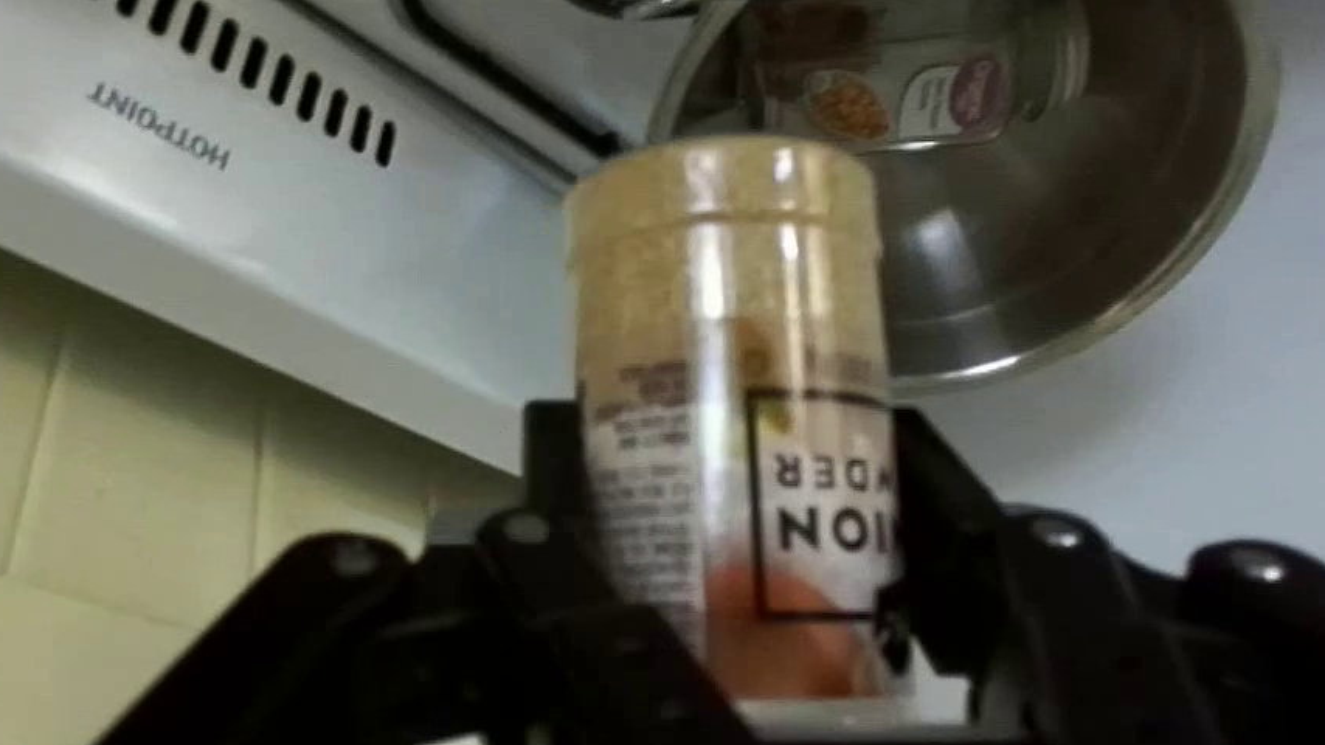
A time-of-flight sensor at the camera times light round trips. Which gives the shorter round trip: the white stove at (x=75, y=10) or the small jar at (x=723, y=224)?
the small jar
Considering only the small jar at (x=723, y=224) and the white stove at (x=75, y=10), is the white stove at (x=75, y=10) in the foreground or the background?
the background
